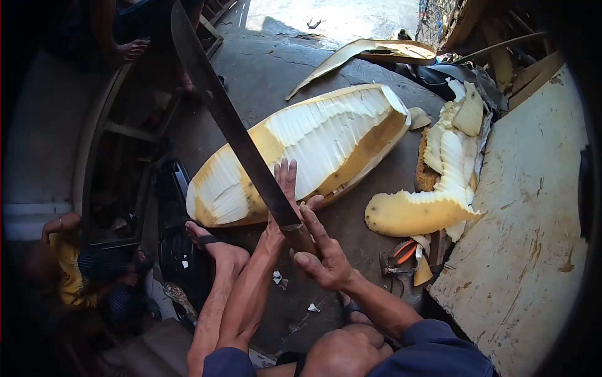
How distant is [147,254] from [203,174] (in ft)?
1.991

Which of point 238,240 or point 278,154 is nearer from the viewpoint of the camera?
point 278,154

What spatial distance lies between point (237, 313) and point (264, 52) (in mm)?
876

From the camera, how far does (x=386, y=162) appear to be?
1.756 feet

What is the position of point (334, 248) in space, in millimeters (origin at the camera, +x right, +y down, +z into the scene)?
(54, 82, 274)

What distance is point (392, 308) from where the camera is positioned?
29.2cm

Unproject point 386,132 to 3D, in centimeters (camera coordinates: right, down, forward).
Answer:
(20.9, -14.3, 40.7)

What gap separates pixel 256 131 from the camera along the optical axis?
0.522 metres

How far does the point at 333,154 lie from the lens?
446mm

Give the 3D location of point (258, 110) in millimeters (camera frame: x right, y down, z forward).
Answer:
(-144, -292, 629)

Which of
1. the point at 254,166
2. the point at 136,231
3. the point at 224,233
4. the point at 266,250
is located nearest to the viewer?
the point at 254,166

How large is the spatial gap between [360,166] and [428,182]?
234 mm

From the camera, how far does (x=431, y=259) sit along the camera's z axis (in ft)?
1.539

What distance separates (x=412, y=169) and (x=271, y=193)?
469mm

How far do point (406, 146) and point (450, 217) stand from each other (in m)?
0.250

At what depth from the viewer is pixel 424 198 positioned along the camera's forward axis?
458 mm

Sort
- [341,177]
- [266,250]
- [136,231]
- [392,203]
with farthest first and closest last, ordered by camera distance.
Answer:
1. [136,231]
2. [392,203]
3. [341,177]
4. [266,250]

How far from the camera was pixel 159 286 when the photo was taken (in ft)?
2.343

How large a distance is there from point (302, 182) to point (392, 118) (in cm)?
27.1

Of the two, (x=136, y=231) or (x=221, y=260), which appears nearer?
(x=221, y=260)

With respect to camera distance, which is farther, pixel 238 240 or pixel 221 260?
pixel 238 240

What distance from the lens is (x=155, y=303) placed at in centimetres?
71.1

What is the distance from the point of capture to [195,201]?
1.819 feet
